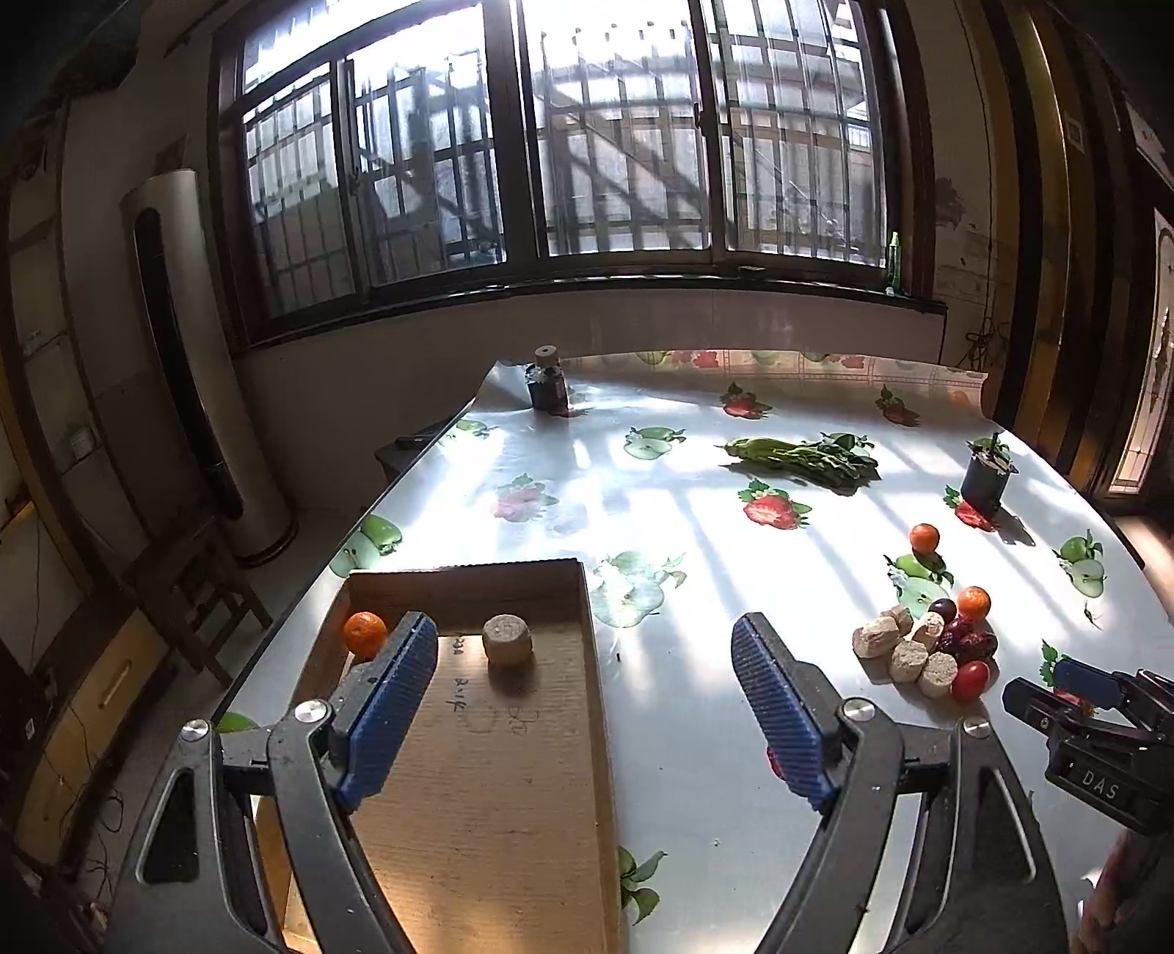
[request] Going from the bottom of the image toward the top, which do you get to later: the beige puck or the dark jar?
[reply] The dark jar.
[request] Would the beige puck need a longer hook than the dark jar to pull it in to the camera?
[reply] No.
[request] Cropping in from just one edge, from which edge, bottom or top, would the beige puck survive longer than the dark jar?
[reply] Top.
